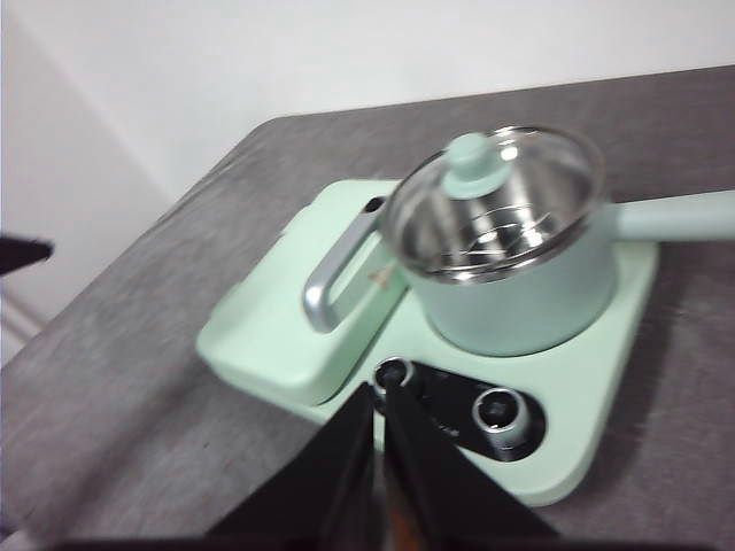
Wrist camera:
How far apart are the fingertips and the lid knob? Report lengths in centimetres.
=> ~25.1 cm.
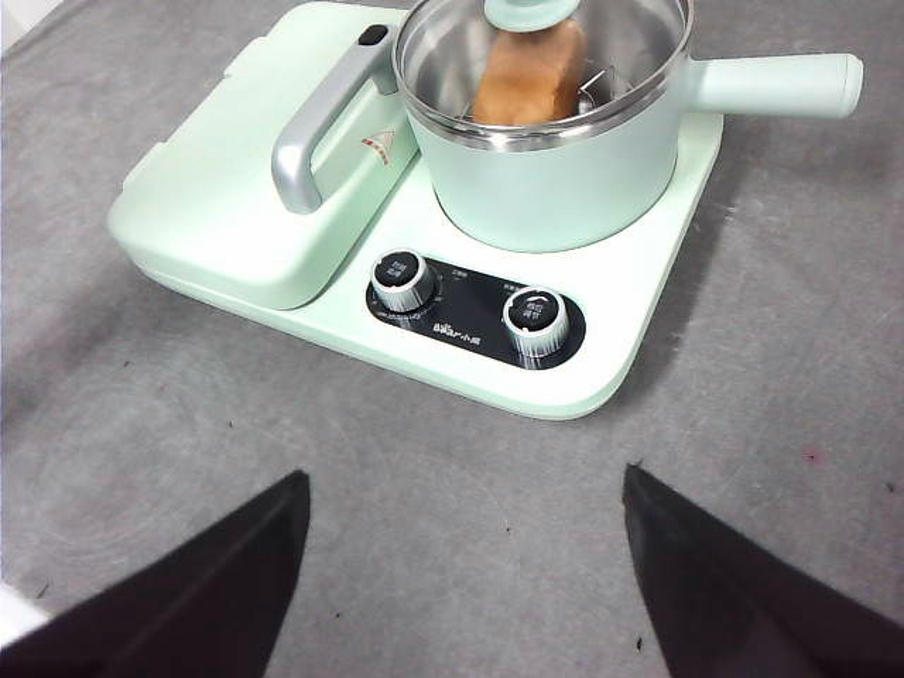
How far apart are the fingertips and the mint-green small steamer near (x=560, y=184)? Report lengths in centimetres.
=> ~23.7 cm.
